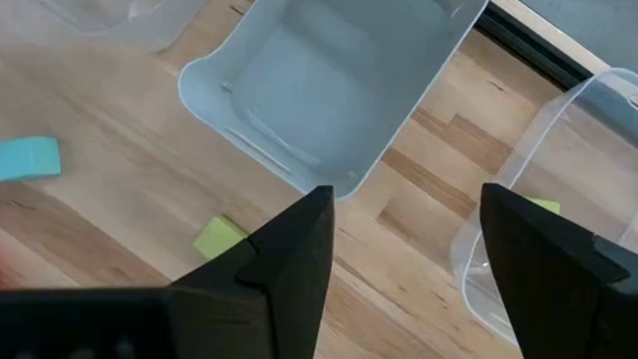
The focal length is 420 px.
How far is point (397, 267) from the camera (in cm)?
35.2
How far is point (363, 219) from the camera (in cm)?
35.3
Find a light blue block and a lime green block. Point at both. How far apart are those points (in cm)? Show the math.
Light blue block: pixel (24, 159), depth ~ 31.5 cm
Lime green block: pixel (220, 236), depth ~ 33.4 cm
Difference across the image ~ 15.8 cm
Depth difference = 33.4 - 31.5 = 1.9 cm
Distance = sqrt(difference across the image**2 + depth difference**2) = sqrt(15.8**2 + 1.9**2) = 15.9 cm
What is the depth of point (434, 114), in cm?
36.1
